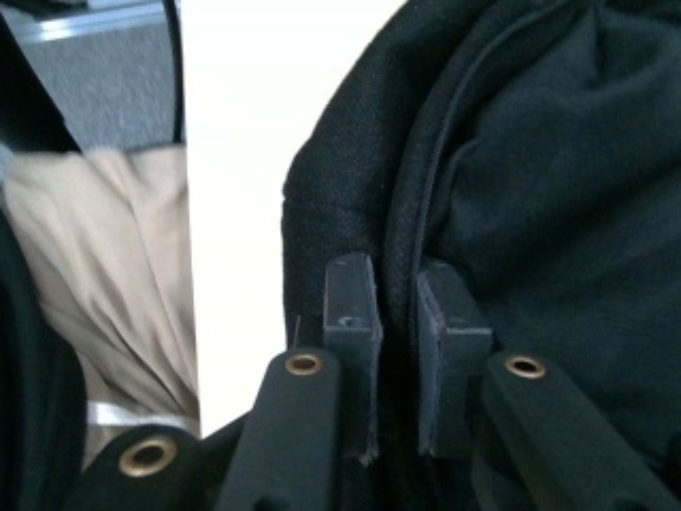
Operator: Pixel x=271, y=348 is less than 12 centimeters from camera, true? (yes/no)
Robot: No
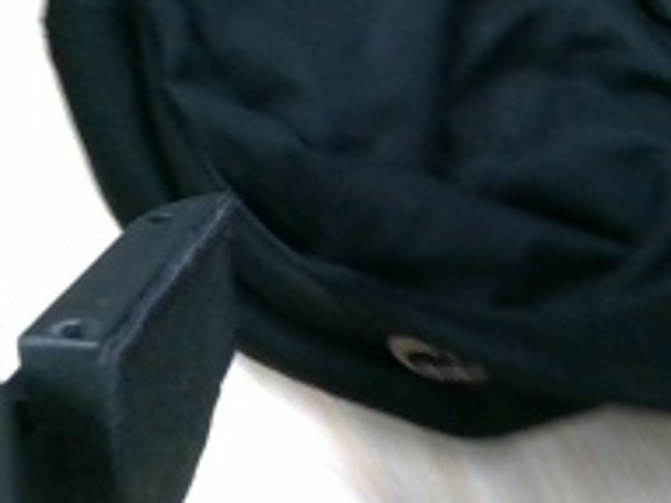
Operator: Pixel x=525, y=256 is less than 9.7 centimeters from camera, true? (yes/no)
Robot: No
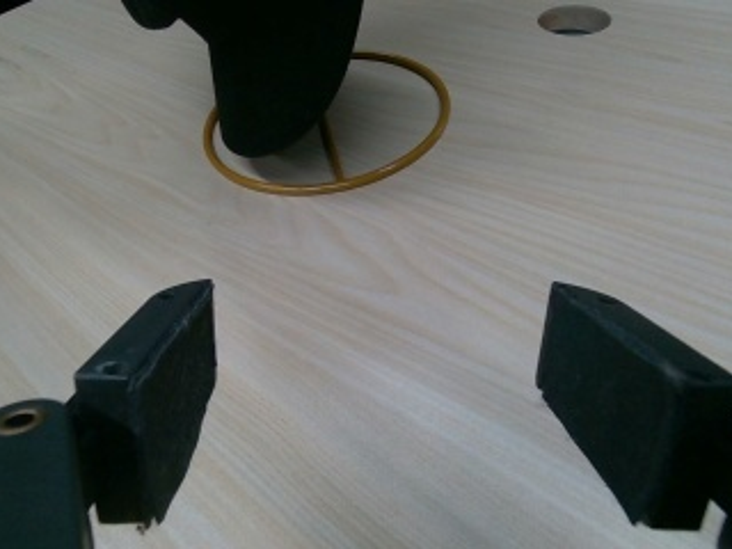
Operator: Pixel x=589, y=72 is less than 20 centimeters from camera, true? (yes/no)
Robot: No
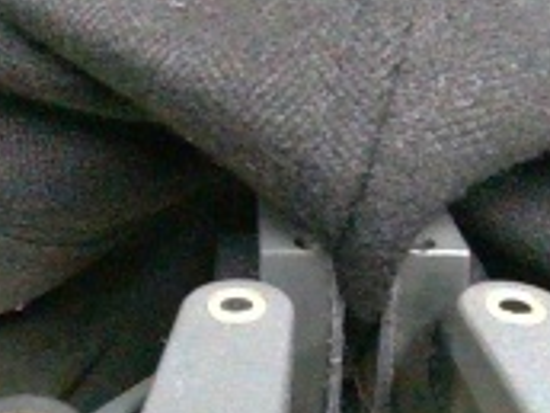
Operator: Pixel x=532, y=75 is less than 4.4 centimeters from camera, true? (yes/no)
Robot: No
